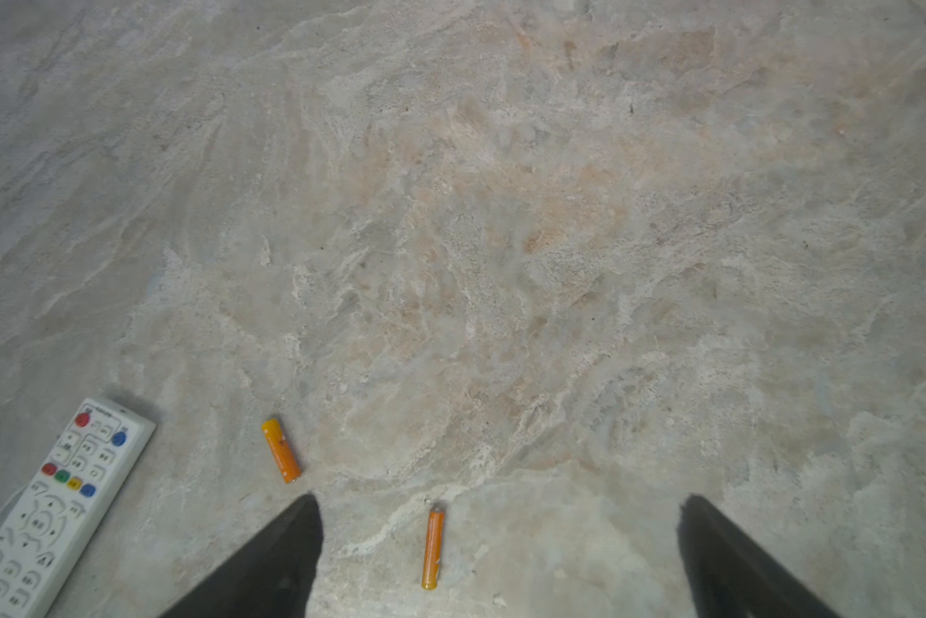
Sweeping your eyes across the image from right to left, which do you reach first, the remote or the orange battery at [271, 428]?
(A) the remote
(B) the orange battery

(B)

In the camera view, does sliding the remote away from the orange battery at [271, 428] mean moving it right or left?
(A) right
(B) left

(B)

